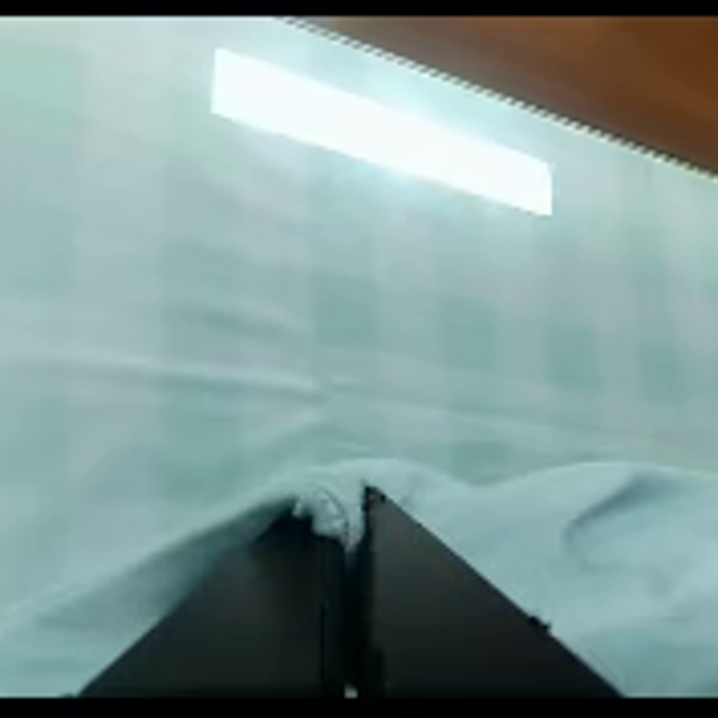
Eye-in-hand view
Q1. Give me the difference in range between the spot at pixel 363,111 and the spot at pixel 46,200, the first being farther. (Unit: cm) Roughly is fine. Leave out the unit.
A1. 11

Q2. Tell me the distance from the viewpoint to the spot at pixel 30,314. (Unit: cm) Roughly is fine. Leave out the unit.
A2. 38

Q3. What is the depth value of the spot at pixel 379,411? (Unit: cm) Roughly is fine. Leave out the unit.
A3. 46

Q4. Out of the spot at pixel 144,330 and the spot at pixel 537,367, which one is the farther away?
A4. spot at pixel 537,367

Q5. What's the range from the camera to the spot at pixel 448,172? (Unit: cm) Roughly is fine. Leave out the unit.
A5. 53

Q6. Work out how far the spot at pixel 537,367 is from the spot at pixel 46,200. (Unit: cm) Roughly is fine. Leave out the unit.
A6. 27

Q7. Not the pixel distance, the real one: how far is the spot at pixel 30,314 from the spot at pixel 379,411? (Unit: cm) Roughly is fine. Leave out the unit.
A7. 17

